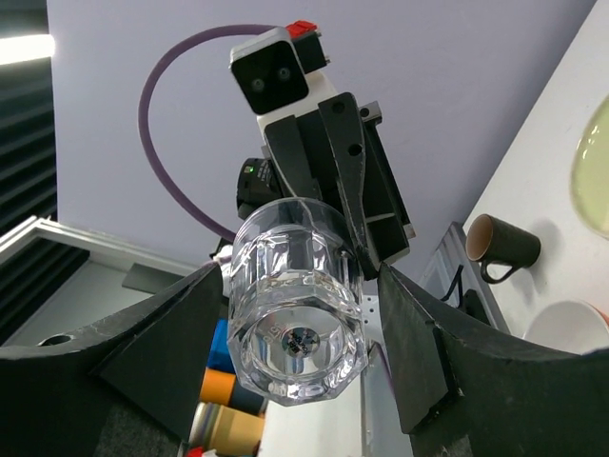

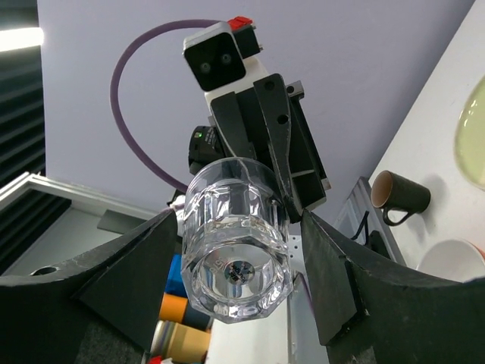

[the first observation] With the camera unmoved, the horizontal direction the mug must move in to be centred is left.
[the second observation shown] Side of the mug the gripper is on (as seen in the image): left
